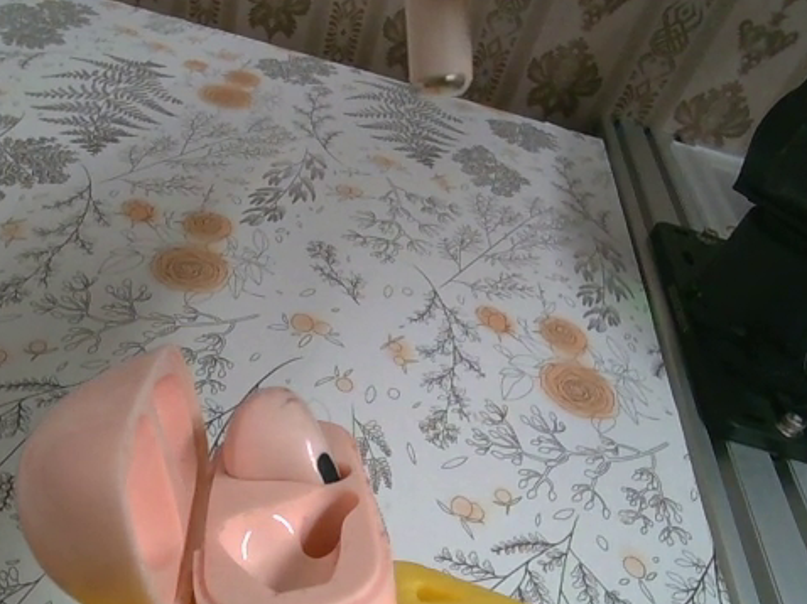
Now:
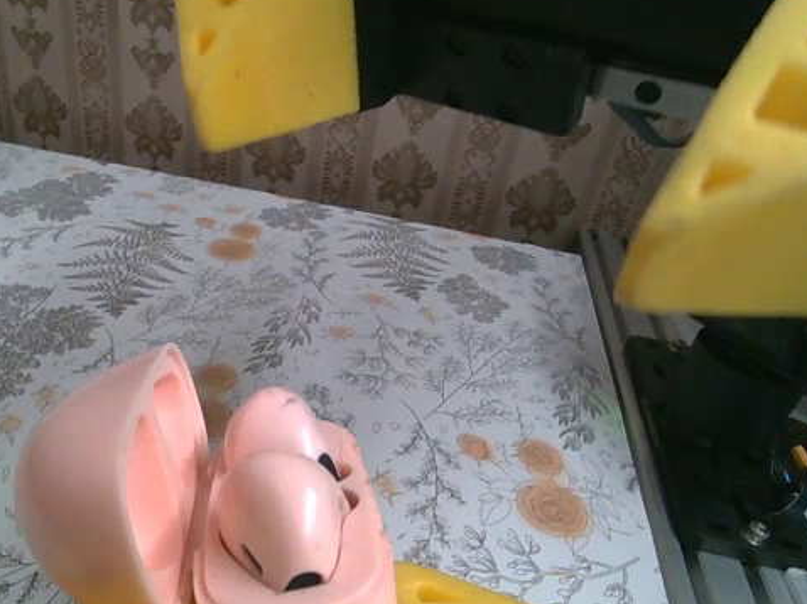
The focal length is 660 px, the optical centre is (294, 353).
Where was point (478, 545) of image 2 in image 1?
[499, 420]
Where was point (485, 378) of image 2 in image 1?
[504, 252]
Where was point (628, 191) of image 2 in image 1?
[661, 72]
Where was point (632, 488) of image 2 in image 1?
[659, 373]
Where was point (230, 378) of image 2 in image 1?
[225, 228]
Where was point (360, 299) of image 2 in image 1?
[369, 160]
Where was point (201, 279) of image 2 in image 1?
[192, 123]
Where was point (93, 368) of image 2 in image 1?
[67, 205]
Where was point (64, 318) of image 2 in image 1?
[34, 149]
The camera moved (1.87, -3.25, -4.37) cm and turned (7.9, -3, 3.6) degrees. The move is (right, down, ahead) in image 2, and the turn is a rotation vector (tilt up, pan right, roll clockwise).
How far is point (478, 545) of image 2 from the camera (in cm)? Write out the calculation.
Same point in image 1: (499, 420)
Lens distortion: small
With the camera's turn undone = (499, 420) rotated by (-7.9, 3, -3.6) degrees = (550, 501)
Parallax in x = 550 - 478 = 72 px
Pixels from centre = 550 - 294 = 256 px
Depth = (focal length * move right - pixels from centre * move ahead) / parallax = (660 * 1.87 - 256 * (-4.37)) / 72 = (1234.2 - (-1118.72)) / 72 = 2352.92 / 72 = 32.7 cm
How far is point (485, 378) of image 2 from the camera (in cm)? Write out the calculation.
Same point in image 1: (504, 252)
Lens distortion: small
With the camera's turn undone = (504, 252) rotated by (-7.9, 3, -3.6) degrees = (536, 329)
Parallax in x = 536 - 485 = 51 px
Pixels from centre = 536 - 294 = 242 px
Depth = (focal length * move right - pixels from centre * move ahead) / parallax = (660 * 1.87 - 242 * (-4.37)) / 51 = (1234.2 - (-1057.54)) / 51 = 2291.74 / 51 = 44.9 cm
